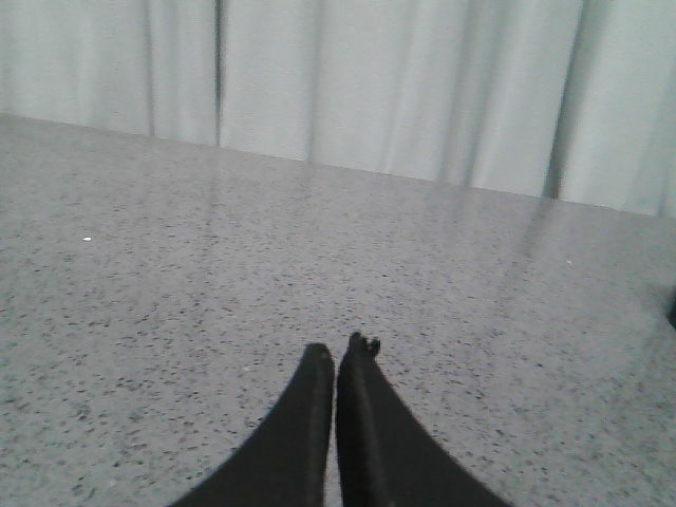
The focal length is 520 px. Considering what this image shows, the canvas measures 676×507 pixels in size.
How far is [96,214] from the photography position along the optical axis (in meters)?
0.39

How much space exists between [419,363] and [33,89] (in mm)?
493

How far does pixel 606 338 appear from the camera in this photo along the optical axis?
0.35m

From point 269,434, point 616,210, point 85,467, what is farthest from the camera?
point 616,210

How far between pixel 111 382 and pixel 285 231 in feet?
0.67

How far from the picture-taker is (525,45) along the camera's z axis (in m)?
0.56

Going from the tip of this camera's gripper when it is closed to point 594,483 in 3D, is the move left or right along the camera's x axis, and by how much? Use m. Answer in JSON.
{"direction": "right", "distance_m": 0.111}

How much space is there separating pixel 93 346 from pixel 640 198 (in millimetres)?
639

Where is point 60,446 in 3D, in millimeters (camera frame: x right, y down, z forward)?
(-105, 81, 198)

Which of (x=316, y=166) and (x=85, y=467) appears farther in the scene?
(x=316, y=166)

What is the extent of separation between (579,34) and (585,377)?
452 mm

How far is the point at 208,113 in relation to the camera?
0.57m

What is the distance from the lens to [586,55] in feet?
1.97

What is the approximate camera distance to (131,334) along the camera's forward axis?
0.27m

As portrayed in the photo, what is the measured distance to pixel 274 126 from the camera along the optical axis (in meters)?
0.59

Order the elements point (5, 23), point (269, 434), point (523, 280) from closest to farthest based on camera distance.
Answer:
point (269, 434) → point (523, 280) → point (5, 23)

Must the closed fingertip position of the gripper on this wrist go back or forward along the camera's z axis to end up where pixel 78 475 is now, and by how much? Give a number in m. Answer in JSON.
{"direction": "forward", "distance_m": 0.072}

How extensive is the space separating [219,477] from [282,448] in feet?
0.03

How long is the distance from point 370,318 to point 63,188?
277 millimetres

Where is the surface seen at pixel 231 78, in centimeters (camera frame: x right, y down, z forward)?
(-11.5, -16.5, 56.2)

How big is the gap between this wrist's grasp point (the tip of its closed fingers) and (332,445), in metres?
0.11

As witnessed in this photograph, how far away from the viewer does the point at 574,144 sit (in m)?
0.63

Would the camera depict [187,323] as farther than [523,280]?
No

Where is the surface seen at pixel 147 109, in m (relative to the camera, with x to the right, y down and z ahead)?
(-0.205, -0.132, 0.562)

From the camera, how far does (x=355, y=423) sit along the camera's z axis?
85 mm

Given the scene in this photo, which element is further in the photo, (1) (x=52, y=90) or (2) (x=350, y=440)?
(1) (x=52, y=90)

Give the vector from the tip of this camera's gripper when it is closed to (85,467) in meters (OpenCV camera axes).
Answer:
(-0.092, 0.053, 0.076)
